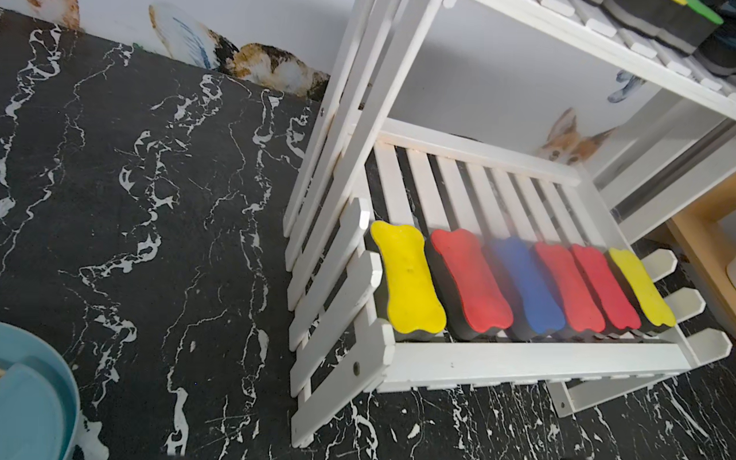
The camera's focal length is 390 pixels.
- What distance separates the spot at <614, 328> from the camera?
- 26.9 centimeters
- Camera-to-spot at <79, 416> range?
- 22.9 centimeters
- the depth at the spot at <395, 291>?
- 21.4 centimeters
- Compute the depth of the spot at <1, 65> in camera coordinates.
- 38.8 centimeters
